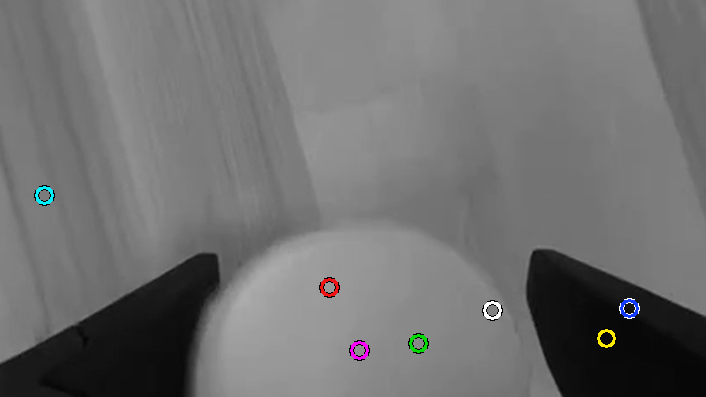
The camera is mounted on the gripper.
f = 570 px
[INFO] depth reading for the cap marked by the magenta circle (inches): 3
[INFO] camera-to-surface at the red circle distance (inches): 3
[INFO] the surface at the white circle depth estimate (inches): 3
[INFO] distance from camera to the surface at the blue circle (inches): 3
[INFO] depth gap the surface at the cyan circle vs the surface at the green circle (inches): 3
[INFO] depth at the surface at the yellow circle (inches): 3
